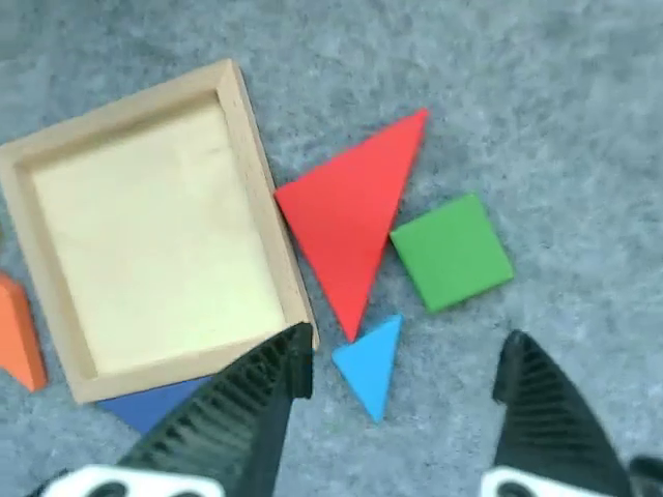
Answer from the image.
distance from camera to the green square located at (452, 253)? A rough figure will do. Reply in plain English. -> From the viewpoint of this photo, the green square located at (452, 253) is 18 cm away.
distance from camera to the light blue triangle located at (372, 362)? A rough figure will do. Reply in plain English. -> From the viewpoint of this photo, the light blue triangle located at (372, 362) is 19 cm away.
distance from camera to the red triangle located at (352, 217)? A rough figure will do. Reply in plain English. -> From the viewpoint of this photo, the red triangle located at (352, 217) is 18 cm away.
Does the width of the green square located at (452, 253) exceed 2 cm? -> yes
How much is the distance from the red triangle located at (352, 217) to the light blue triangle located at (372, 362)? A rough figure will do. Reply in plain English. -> Measured in 3D, the distance from the red triangle located at (352, 217) to the light blue triangle located at (372, 362) is 6 cm.
